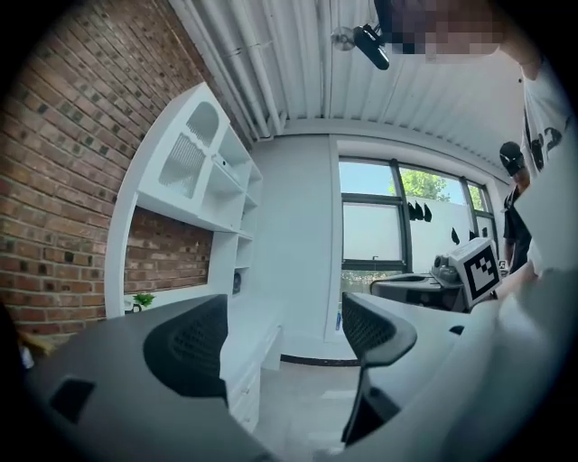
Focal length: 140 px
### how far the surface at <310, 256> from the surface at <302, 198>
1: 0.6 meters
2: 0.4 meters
1

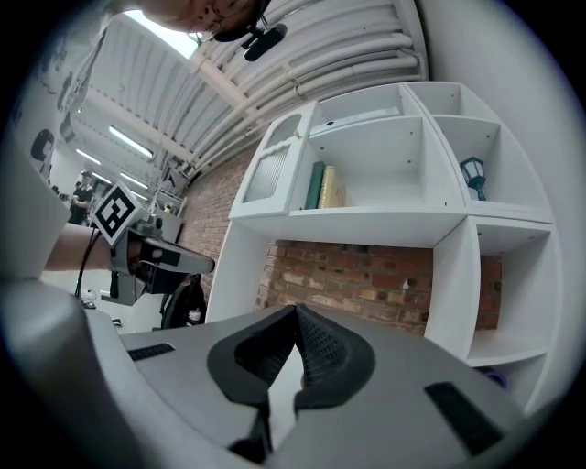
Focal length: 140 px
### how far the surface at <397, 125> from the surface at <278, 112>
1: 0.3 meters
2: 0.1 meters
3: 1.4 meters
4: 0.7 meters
3

